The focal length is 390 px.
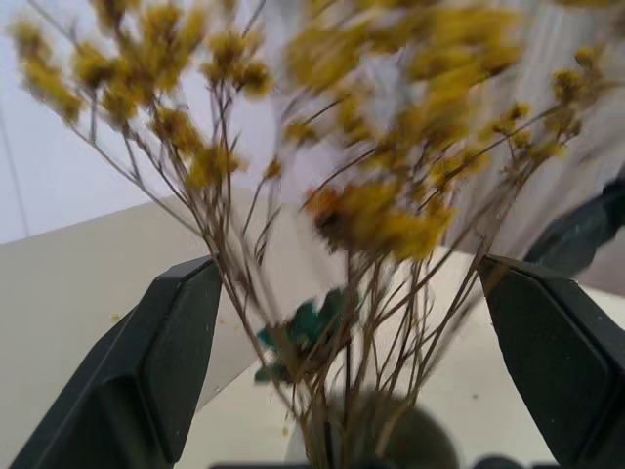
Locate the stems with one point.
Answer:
(349, 373)

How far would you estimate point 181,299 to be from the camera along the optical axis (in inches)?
2.96

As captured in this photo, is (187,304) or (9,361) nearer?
(187,304)

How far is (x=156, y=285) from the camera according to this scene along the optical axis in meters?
0.078

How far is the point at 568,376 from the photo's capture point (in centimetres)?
7.0

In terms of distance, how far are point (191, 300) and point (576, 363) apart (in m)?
0.074

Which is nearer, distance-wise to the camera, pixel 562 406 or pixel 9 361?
pixel 562 406

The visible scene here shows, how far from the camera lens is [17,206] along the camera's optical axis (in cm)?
49.9

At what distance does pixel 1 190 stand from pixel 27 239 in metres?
0.069

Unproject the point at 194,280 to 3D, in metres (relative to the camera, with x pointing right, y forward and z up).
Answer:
(-0.025, 0.083, -0.010)

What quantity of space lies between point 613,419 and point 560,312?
1.9cm

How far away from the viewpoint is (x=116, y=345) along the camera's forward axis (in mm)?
65

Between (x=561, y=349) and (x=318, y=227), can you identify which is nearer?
(x=561, y=349)

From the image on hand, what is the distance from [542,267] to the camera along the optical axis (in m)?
0.089

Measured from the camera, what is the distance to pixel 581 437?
0.220ft

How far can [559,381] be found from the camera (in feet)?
0.237

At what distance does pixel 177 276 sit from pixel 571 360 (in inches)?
3.08

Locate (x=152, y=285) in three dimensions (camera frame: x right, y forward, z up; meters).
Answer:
(-0.032, 0.078, -0.010)
